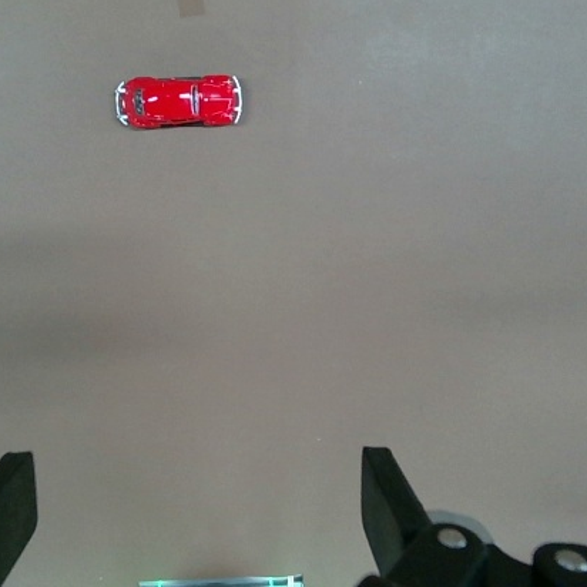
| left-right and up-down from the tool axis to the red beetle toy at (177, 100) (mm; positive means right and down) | -44, -168 |
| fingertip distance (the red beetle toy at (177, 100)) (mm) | 391 |
